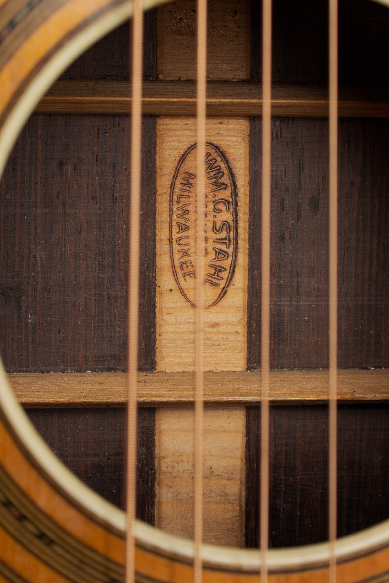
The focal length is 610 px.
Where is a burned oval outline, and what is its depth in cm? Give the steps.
Pixel: (230, 216)
Edges: (207, 141), (207, 307)
Size in the image = 307 − 141 = 166 px
Physical size ≈ 3.5 cm
Depth = focal length × physical size / size in the image = 610 × 3.5 / 166 = 12.9 cm
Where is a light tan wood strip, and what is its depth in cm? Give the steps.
Pixel: (214, 243)
Edges: (205, 369), (209, 119)
Size in the image = √((209 − 205)² + (369 − 119)²) = 250 px
Physical size ≈ 5.3 cm
Depth = focal length × physical size / size in the image = 610 × 5.3 / 250 = 12.9 cm
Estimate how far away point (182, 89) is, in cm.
12.6
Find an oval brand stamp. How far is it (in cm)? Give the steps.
Pixel: (213, 225)
Edges: (205, 306), (206, 143)
Size in the image = √((206 − 205)² + (306 − 143)²) = 163 px
Physical size ≈ 3.5 cm
Depth = focal length × physical size / size in the image = 610 × 3.5 / 163 = 13.1 cm
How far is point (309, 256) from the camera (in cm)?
13.2
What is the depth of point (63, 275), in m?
0.130
